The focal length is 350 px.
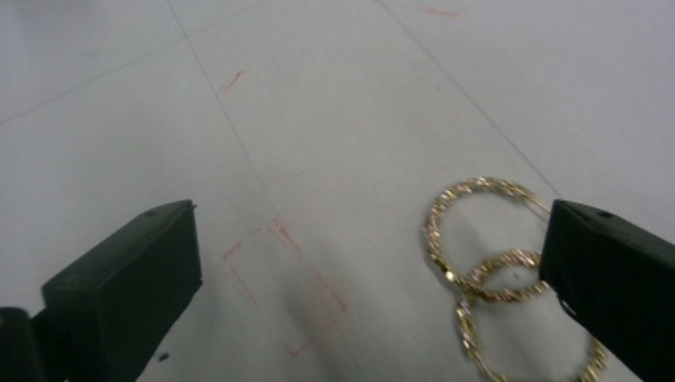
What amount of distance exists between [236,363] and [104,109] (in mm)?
129

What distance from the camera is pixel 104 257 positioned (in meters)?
0.064

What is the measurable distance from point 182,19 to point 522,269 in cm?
19.2

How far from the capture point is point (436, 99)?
0.144 m

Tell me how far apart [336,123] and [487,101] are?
6.3cm

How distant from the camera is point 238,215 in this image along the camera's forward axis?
133 mm

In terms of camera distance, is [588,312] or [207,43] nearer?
[588,312]

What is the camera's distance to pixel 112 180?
144 millimetres

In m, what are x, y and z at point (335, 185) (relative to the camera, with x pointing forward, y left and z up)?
(0.134, 0.001, 0.002)

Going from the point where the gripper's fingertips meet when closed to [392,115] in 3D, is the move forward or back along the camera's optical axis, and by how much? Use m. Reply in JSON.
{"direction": "forward", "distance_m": 0.031}

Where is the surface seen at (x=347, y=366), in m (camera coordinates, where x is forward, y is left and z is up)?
(0.109, -0.003, -0.056)

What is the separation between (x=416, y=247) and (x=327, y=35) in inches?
4.24

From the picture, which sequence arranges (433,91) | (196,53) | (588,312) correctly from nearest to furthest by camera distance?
(588,312), (433,91), (196,53)

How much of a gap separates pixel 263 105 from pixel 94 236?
0.280 ft

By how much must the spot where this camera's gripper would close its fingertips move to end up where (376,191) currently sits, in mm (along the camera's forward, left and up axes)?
(18, -6, 6)

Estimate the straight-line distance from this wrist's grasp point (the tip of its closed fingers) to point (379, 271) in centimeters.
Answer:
2.3

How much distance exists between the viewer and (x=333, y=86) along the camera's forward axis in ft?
0.498

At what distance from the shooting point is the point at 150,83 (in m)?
0.162

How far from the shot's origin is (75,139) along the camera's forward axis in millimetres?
154

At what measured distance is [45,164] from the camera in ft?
0.492

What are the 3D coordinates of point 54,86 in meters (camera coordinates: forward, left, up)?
(0.167, 0.137, 0.050)

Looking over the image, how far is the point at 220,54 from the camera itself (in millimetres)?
165

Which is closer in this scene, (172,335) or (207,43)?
(172,335)

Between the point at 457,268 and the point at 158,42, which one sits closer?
the point at 457,268

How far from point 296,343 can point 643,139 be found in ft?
0.483

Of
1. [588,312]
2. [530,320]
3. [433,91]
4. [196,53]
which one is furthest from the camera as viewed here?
[196,53]

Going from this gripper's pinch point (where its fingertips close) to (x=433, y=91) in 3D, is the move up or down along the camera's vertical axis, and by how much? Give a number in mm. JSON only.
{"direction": "up", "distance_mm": 48}
